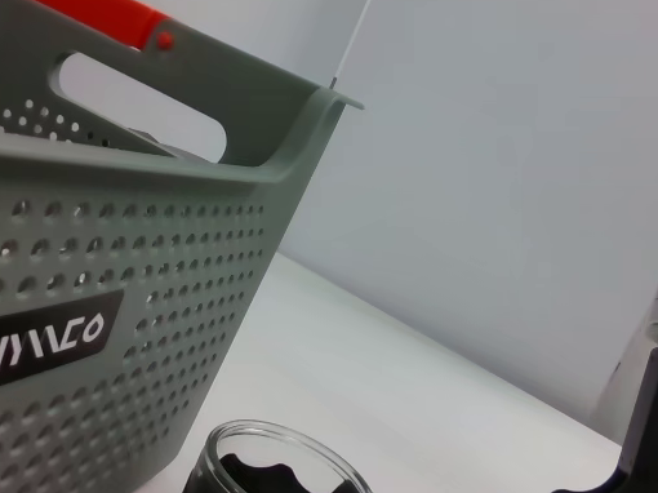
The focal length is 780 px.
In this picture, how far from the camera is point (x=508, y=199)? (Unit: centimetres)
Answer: 81.2 centimetres.
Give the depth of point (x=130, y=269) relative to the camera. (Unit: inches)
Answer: Close to 9.2 inches.
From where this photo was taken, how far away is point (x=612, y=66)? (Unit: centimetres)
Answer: I'd estimate 77.6 centimetres.
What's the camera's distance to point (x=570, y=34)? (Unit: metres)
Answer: 0.787 metres or so.
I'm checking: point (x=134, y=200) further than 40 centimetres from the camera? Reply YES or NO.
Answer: NO
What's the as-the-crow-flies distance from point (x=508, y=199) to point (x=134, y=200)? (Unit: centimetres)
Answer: Approximately 64.3 centimetres.
